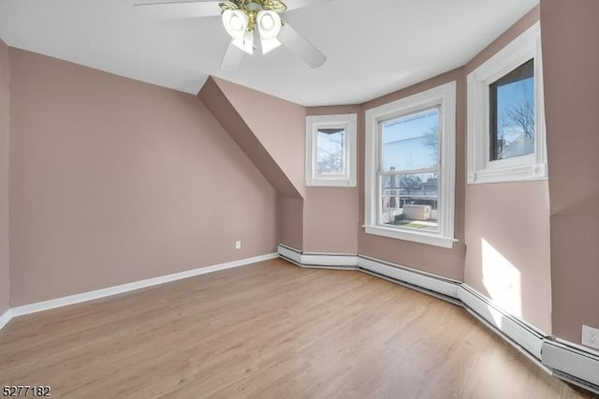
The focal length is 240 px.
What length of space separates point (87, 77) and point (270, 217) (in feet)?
9.17

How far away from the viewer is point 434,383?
1.45 meters

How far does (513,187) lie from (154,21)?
9.87 ft

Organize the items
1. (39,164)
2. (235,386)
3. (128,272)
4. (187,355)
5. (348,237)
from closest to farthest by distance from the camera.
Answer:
(235,386) < (187,355) < (39,164) < (128,272) < (348,237)

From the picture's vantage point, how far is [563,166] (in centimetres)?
137

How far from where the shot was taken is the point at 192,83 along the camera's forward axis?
113 inches

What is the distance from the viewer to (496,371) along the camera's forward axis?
5.09ft

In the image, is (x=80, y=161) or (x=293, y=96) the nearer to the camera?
(x=80, y=161)

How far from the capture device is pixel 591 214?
1.37 meters

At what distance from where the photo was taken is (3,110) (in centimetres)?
204

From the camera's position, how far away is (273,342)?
1841 mm

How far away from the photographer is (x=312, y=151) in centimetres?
361

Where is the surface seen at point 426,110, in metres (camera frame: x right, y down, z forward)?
(1.50, -1.04, 2.81)

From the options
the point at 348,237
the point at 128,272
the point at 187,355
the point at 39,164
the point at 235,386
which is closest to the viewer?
the point at 235,386

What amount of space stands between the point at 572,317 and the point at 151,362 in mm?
2726

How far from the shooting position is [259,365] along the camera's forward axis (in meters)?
1.59

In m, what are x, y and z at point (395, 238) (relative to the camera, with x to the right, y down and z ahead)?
(1.23, 0.50, 3.04)

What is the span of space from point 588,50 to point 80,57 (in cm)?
377

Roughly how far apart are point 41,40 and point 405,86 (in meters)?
3.57

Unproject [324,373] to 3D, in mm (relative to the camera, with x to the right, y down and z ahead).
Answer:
(159, 1116, 1529)

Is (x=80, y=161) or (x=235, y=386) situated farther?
(x=80, y=161)

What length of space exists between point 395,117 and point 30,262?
4217 millimetres

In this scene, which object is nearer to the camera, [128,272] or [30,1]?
[30,1]
